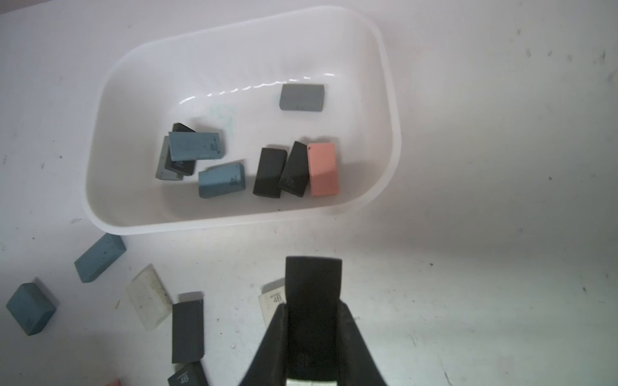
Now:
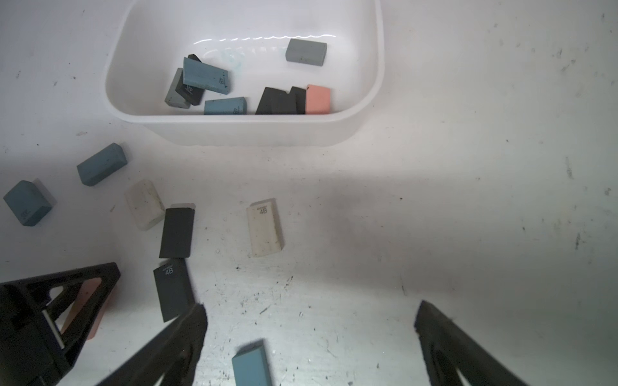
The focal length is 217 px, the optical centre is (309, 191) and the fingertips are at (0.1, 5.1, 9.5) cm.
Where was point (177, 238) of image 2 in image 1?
[188, 339]
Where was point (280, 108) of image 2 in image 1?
[281, 173]
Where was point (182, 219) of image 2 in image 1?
[190, 317]
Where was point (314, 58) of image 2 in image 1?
[312, 105]
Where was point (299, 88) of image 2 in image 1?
[300, 143]
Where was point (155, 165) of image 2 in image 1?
[156, 249]
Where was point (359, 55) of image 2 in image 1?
[362, 96]
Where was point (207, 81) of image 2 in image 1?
[197, 153]
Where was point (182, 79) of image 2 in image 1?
[170, 156]
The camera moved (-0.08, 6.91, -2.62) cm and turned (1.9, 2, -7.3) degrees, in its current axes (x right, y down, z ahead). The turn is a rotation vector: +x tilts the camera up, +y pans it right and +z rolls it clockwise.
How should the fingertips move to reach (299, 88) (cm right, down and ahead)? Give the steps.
Match in image 1: (300, 143)
Lens distortion: small
With the camera's turn undone = (300, 143) rotated by (-1.9, -2, 7.3) degrees = (298, 149)
Shift in y = 149 - 88 = 61 px
Pixels from centre = 149 - 191 = -42 px
Depth = (focal length · move down - pixels from centre · move ahead) / shift = (217 · 6.91 - (-42) · (-2.62)) / 61 = (1499.47 - 110.04) / 61 = 1389.43 / 61 = 22.8 cm
Right of the camera ≈ -1.0 cm
Down from the camera ≈ -10.1 cm
From the fingertips = (right, down, depth) - fingertips = (-1.0, -10.1, 22.8) - (0.1, 5.1, 9.5) = (-1.1, -15.2, 13.3) cm
Between the fingers? no
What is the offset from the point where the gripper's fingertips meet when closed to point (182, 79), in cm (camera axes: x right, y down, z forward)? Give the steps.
Match in image 1: (170, 156)
Lens distortion: small, but non-square pixels can throw off triangulation
Depth ≈ 23.4 cm
Right of the camera ≈ -13.7 cm
Down from the camera ≈ -11.3 cm
From the fingertips = (right, down, depth) - fingertips = (-13.7, -11.3, 23.4) - (0.1, 5.1, 9.5) = (-13.8, -16.4, 13.9) cm
Between the fingers? no
